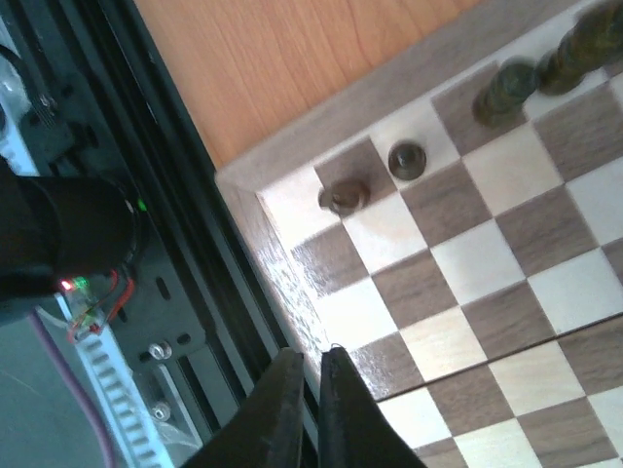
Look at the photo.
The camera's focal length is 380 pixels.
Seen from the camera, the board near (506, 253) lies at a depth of 16.7 centimetres.
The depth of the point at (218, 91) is 22.3 centimetres.
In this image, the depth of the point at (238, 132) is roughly 22.2 centimetres.
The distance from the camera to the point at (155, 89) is 25.9 centimetres.
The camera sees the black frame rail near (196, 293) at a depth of 24.2 centimetres.
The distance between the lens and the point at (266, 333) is 24.6 centimetres.
